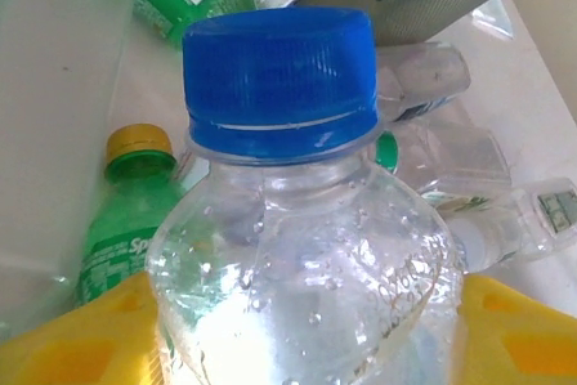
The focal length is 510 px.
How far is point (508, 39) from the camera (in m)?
0.673
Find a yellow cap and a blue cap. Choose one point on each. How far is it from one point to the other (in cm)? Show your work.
Yellow cap: at (139, 137), depth ≈ 22.9 cm
Blue cap: at (280, 81), depth ≈ 6.6 cm
Difference in the image plane ≈ 7.2 cm
Depth difference = 22.9 - 6.6 = 16.3 cm
Distance = √(difference in the image plane² + depth difference²) = √(7.2² + 16.3²) = 17.8 cm
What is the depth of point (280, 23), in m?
0.071
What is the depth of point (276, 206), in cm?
7.4
